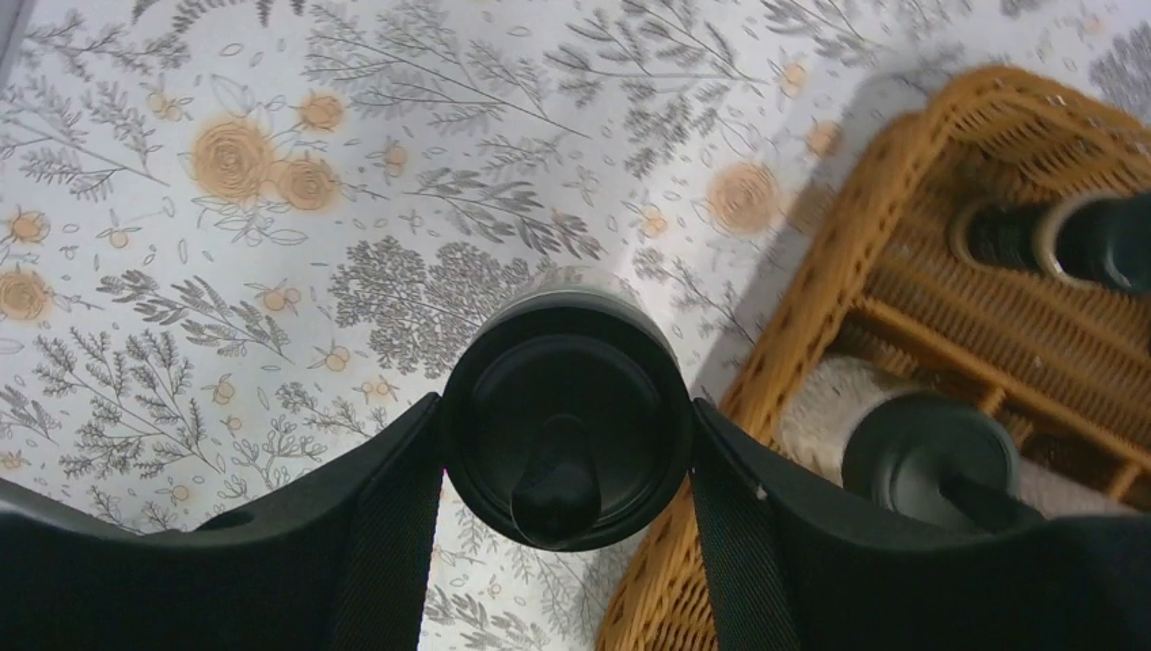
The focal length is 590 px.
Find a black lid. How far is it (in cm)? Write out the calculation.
Pixel: (1105, 236)
Edges: (1103, 200), (1103, 284)
Span in pixels = 284 - 200 = 84 px
True span ≈ 3.3 cm
Depth = focal length * true span / span in pixels = 590 * 3.3 / 84 = 23.2 cm
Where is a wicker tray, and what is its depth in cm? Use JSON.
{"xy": [1029, 345], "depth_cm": 33.4}
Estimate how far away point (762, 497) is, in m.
0.090
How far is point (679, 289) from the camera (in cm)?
33.1
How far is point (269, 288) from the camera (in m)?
0.323
